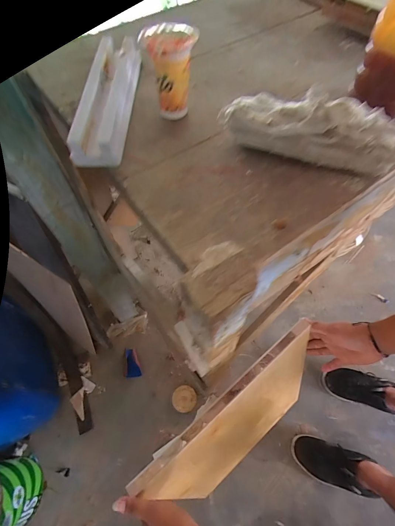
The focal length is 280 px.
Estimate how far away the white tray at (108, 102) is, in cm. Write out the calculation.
Edge pixels: (111, 37), (83, 167)
True size ≈ 20.0 cm
Size in the image = √((111 − 83)² + (167 − 37)²) = 133 px
Distance from the camera = focal length × true size / size in the image = 280 × 20.0 / 133 = 42.1 cm
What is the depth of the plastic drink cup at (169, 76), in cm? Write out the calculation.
Edge pixels: (183, 23), (168, 119)
True size ≈ 13.4 cm
Size in the image = √((183 − 168)² + (119 − 23)²) = 97 px
Distance from the camera = focal length × true size / size in the image = 280 × 13.4 / 97 = 38.7 cm
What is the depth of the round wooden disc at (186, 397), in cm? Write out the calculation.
Edge pixels: (184, 384), (184, 413)
True size ≈ 10.1 cm
Size in the image = 413 − 384 = 29 px
Distance from the camera = focal length × true size / size in the image = 280 × 10.1 / 29 = 97.5 cm
